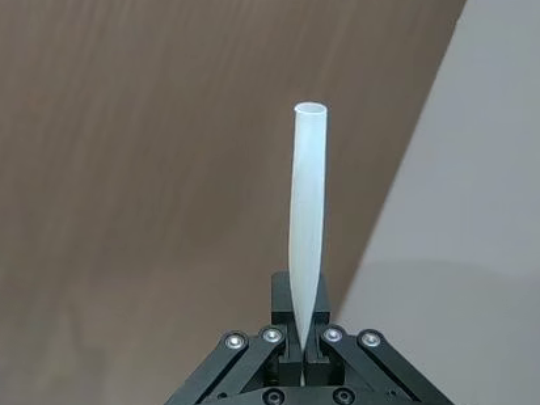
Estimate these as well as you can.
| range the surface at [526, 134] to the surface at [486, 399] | 34.9 cm |
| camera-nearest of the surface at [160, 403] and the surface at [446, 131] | the surface at [160, 403] |
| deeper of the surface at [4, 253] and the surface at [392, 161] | the surface at [392, 161] |
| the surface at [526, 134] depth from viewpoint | 64.5 cm |
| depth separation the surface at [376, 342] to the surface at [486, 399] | 52.5 cm |
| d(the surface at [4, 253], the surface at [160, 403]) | 27.5 cm |
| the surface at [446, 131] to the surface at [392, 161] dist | 8.5 cm |
